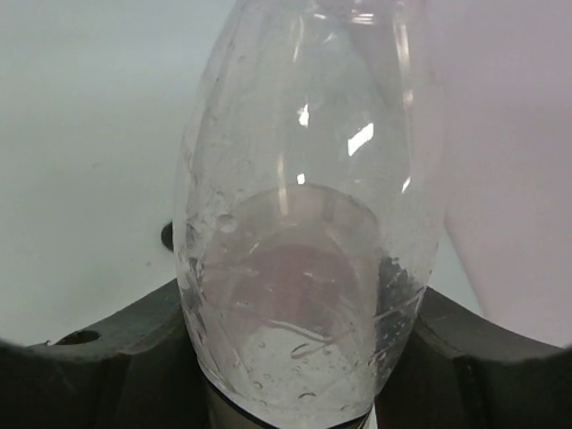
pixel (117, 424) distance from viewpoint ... 6 centimeters
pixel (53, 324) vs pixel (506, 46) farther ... pixel (506, 46)
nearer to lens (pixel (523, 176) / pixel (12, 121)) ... pixel (12, 121)
